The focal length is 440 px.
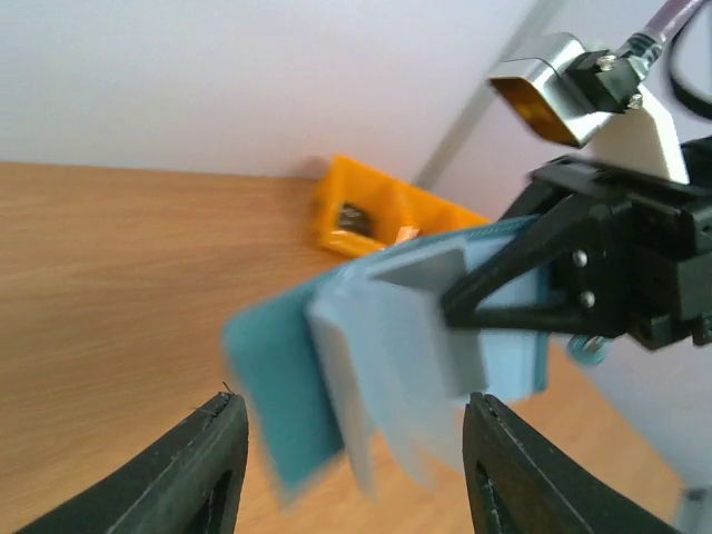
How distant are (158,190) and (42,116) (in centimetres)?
14.0

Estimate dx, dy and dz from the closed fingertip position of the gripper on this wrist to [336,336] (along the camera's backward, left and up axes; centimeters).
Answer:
(-8.4, 0.7, 0.4)

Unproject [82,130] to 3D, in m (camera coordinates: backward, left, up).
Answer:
(-0.490, 0.306, 0.151)

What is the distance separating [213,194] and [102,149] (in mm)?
141

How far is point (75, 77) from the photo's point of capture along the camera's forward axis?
44.7 centimetres

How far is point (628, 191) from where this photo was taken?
17.9cm

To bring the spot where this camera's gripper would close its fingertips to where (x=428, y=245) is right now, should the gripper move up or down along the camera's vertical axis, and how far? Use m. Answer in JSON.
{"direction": "up", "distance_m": 0.043}

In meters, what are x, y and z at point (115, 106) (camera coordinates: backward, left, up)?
(-0.491, 0.270, 0.179)

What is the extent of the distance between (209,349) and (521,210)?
32.1 cm

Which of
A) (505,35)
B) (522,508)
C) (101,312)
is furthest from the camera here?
(505,35)

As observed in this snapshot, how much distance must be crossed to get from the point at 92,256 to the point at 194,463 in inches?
17.03

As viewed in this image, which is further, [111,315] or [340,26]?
[340,26]

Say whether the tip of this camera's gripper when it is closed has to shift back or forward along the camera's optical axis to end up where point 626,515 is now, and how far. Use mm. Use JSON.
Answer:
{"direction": "back", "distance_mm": 43}

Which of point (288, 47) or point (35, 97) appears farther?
point (288, 47)

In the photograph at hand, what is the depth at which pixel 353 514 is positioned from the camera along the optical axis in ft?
1.212

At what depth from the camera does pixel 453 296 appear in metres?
0.212

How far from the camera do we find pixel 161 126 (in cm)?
54.0

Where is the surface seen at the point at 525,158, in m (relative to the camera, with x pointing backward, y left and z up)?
(-0.813, -0.325, 0.197)

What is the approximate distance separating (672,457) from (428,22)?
0.785 metres

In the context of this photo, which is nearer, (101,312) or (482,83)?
(101,312)

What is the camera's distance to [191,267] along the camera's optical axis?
1.592 ft

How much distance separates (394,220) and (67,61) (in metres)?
0.442

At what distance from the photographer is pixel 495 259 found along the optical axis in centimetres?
20.1

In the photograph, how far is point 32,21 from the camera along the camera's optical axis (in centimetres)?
39.5

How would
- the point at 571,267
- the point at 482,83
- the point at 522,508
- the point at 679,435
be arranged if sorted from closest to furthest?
1. the point at 522,508
2. the point at 571,267
3. the point at 679,435
4. the point at 482,83

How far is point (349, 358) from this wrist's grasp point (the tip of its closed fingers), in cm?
8.6

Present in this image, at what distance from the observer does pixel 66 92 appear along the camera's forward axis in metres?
0.452
